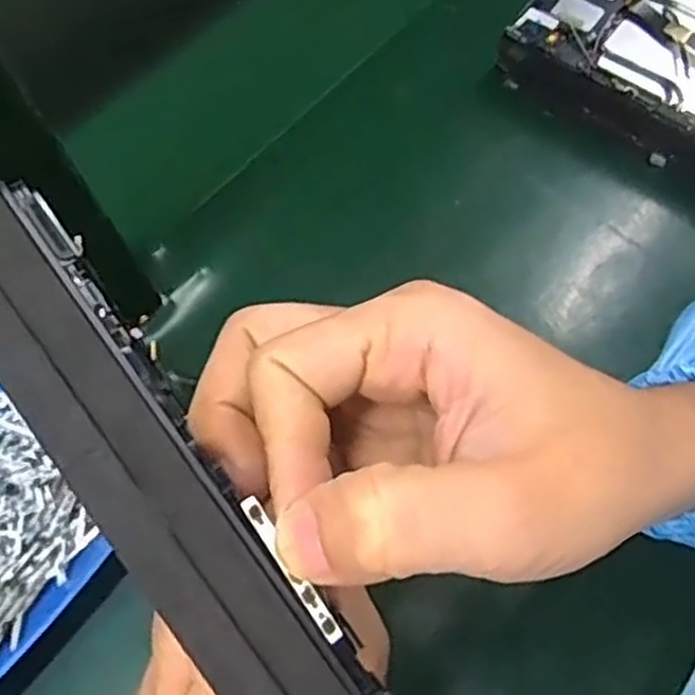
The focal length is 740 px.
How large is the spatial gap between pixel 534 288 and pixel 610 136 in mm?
131

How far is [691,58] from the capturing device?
18.19 inches

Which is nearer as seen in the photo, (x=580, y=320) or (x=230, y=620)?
(x=230, y=620)

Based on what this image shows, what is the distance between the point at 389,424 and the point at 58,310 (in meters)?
0.094

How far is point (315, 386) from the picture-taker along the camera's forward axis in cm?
18.7

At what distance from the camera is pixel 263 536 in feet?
0.570

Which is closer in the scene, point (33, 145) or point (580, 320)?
point (33, 145)

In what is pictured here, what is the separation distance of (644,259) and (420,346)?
335 mm

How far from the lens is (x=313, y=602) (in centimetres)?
17.5

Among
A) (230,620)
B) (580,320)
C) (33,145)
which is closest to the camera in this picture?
(230,620)

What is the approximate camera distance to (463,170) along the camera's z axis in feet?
1.623

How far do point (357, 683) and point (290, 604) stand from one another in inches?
0.92

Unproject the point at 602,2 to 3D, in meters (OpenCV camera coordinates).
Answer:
(0.184, -0.250, 0.493)

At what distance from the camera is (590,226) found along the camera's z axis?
469 mm

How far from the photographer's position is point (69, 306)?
17.0 cm

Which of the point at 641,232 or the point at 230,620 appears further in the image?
the point at 641,232

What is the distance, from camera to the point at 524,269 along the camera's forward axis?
46.4 cm

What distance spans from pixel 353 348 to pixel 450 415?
29 mm

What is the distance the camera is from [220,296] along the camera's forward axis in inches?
18.41

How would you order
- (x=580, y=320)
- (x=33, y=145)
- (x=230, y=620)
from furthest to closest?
(x=580, y=320) → (x=33, y=145) → (x=230, y=620)

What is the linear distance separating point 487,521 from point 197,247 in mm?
356

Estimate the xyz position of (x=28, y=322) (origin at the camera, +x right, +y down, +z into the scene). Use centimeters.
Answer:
(-6.8, -0.7, 16.7)

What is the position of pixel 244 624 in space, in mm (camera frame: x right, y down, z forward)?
(-21, 58, 169)
